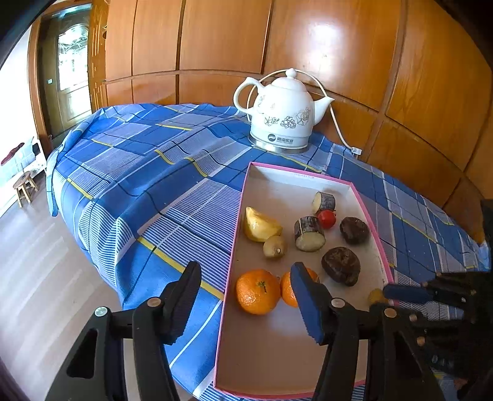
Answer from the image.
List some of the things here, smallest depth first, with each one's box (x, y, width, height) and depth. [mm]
1. orange fruit: [236, 269, 44, 46]; 146 mm
2. orange fruit: [281, 268, 38, 40]; 152 mm
3. small brown potato: [263, 235, 23, 23]; 193 mm
4. cut yam piece: [294, 216, 31, 36]; 201 mm
5. yellow fruit wedge: [243, 207, 40, 35]; 208 mm
6. red cherry tomato: [318, 210, 18, 19]; 240 mm
7. cut yam piece: [312, 192, 24, 23]; 249 mm
8. white electric kettle: [233, 68, 101, 86]; 353 mm

